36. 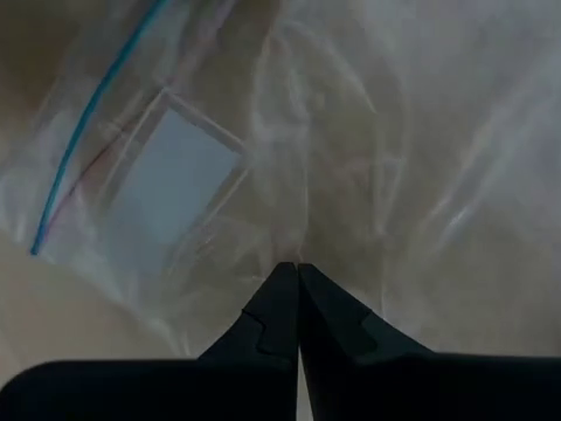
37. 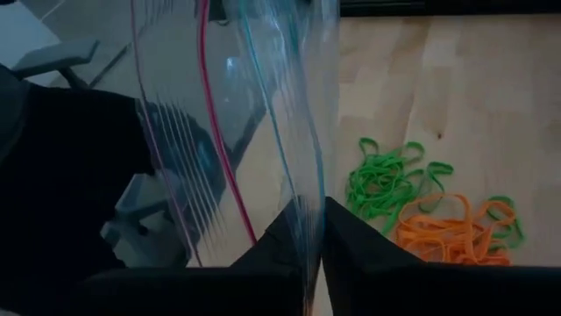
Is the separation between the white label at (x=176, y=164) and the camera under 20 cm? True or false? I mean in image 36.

True

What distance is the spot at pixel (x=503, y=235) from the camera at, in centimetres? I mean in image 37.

Close to 26.7 cm.

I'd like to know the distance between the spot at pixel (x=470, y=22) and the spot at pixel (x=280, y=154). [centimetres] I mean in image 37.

I get 35.2 cm.

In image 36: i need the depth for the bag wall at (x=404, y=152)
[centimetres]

The depth is 10.7 cm.

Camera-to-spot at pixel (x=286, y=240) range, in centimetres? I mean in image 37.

The camera is 6.9 cm from the spot at pixel (x=286, y=240).

